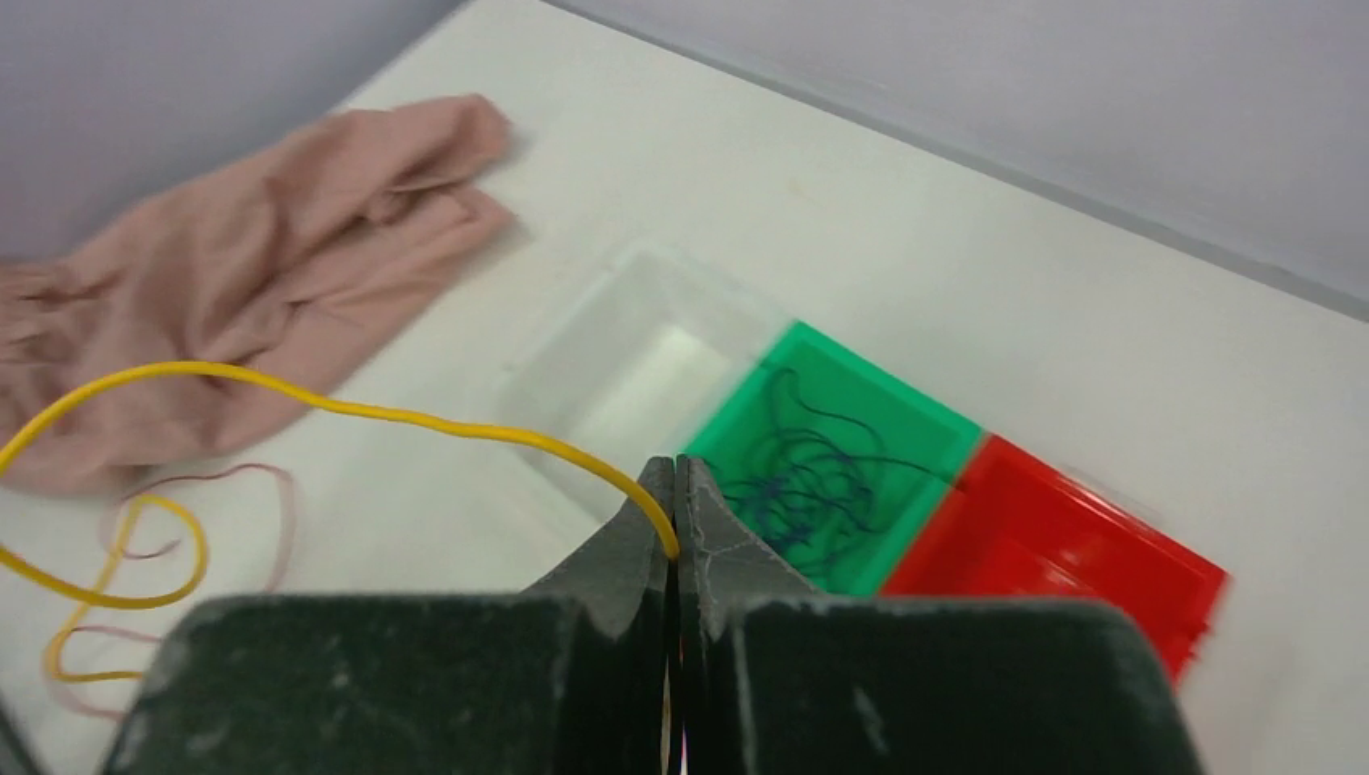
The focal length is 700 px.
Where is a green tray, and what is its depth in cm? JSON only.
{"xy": [811, 378], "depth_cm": 41.5}
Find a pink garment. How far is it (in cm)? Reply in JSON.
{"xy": [273, 265], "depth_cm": 54.7}
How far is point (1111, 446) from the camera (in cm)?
42.5
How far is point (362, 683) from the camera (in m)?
0.032
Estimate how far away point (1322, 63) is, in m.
0.380
